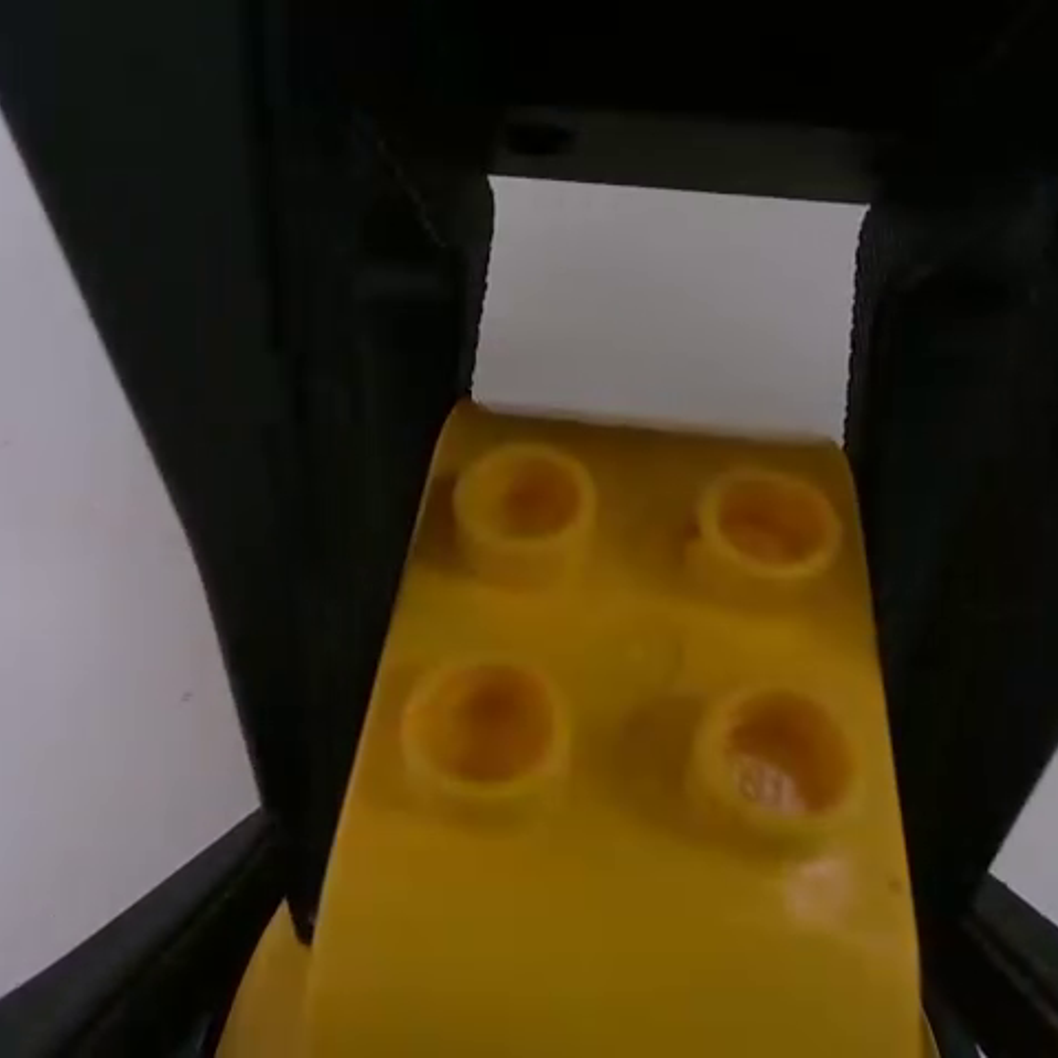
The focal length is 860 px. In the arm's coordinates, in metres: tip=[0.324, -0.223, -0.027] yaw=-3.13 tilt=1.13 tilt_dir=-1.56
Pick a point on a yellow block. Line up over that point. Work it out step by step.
Yellow block: at (646, 752)
Spot straight below the gripper: (572, 849)
Gap right in the image ≈ 0.005 m
Gap up in the image ≈ -0.010 m (measured parallel to the ground, though from here the point appears above the landing spot)
Image right, in the arm's axes = (cos(yaw), sin(yaw)) = (cos(-3.13), sin(-3.13)) = (-1.000, -0.012)
Image up, in the arm's axes = (-sin(yaw), cos(yaw)) = (0.012, -1.000)
Move = gap right × image right + gap up × image up = 0.005 × (-1.000, -0.012) + (-0.010) × (0.012, -1.000) = (-0.005, 0.010) m
Goal = tip + move = (0.324, -0.223) + (-0.005, 0.010) = (0.319, -0.213) m
Distance to move = √((-0.005)² + 0.010²) = 0.011 m
Already lined up (within 0.02 m)? 0.011 < 0.02, so yes
